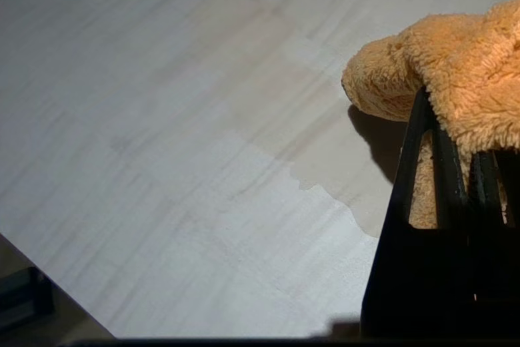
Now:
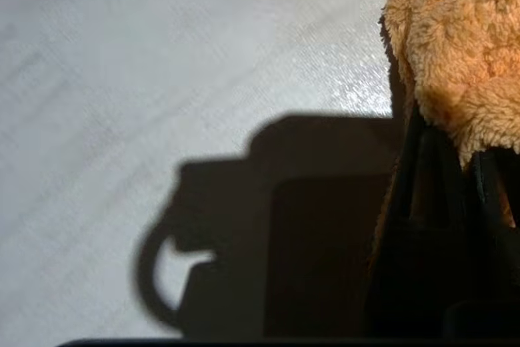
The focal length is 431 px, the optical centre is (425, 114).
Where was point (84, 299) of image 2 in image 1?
[167, 281]
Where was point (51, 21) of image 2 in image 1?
[142, 158]
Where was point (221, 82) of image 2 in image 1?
[219, 169]
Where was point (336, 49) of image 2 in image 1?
[271, 142]
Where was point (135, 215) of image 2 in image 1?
[186, 238]
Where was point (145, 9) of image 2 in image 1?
[181, 144]
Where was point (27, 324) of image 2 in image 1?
[144, 296]
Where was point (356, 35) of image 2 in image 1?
[280, 133]
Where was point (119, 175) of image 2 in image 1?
[177, 221]
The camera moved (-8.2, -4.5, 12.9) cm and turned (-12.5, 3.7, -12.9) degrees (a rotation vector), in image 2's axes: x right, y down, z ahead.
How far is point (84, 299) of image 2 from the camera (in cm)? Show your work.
In image 1: (167, 281)
Lens distortion: small
Without the rotation = (167, 281) rotated by (12.5, -3.7, 12.9) degrees = (120, 122)
Shift in y = 122 - 299 = -177 px
Pixels from centre = 122 - 114 = 8 px
Depth = (focal length * move down - pixels from centre * move ahead) / shift = (431 * (-4.5) - 8 * 12.9) / (-177) = (-1939.5 - 103.2) / (-177) = -2042.7 / (-177) = 11.5 cm
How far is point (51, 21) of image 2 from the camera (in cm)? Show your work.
In image 1: (142, 158)
Lens distortion: small
Without the rotation = (142, 158) rotated by (12.5, -3.7, 12.9) degrees = (103, -8)
Shift in x = 103 - 51 = 52 px
Pixels from centre = 103 - 425 = -322 px
Depth = (focal length * move right - pixels from centre * move ahead) / shift = (431 * (-8.2) - (-322) * 12.9) / 52 = (-3534.2 - (-4153.8)) / 52 = 619.6 / 52 = 11.9 cm
